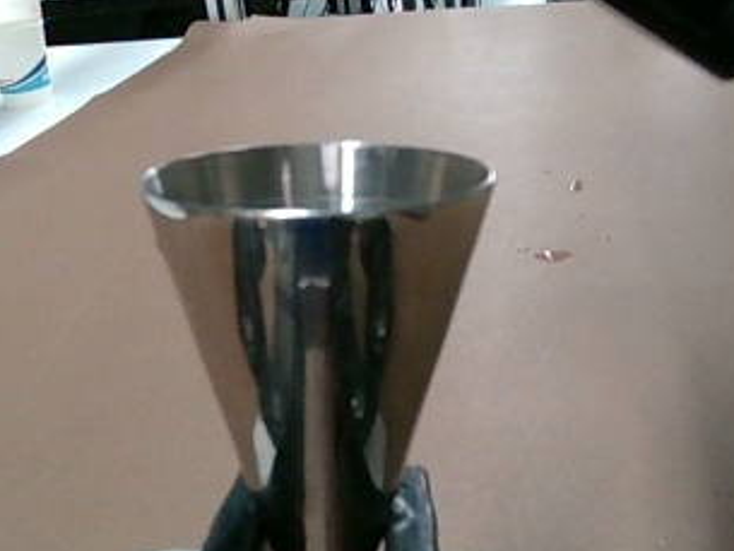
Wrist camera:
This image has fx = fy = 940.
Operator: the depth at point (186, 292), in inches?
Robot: 4.6 in from the camera.
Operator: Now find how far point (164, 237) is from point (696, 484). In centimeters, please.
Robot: 27.7 cm or so.
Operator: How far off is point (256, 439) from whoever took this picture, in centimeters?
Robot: Roughly 12.4 cm.
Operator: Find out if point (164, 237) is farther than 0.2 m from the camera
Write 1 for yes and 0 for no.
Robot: 0
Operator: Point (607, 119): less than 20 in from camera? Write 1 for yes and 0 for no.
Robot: 0
